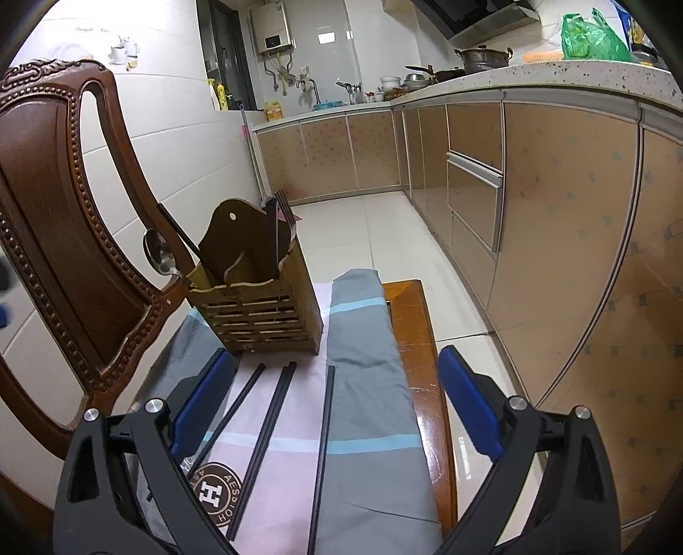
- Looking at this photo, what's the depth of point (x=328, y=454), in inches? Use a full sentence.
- The depth of point (x=328, y=454) is 8.3 in.
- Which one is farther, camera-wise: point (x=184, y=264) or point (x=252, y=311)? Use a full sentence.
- Measured from the camera, the farther of point (x=184, y=264) and point (x=252, y=311) is point (x=184, y=264).
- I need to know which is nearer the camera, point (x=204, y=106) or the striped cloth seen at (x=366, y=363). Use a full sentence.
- When point (x=204, y=106) and the striped cloth seen at (x=366, y=363) are compared by distance to the camera, the closer is the striped cloth seen at (x=366, y=363).
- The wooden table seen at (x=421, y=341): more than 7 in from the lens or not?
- yep
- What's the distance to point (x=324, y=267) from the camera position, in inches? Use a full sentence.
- The estimated depth of point (x=324, y=267) from the camera is 52.5 in.
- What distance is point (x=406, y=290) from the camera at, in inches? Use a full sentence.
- Point (x=406, y=290) sits 15.9 in from the camera.
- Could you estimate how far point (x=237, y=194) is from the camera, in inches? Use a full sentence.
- The z-distance from the camera to point (x=237, y=194) is 60.8 in.
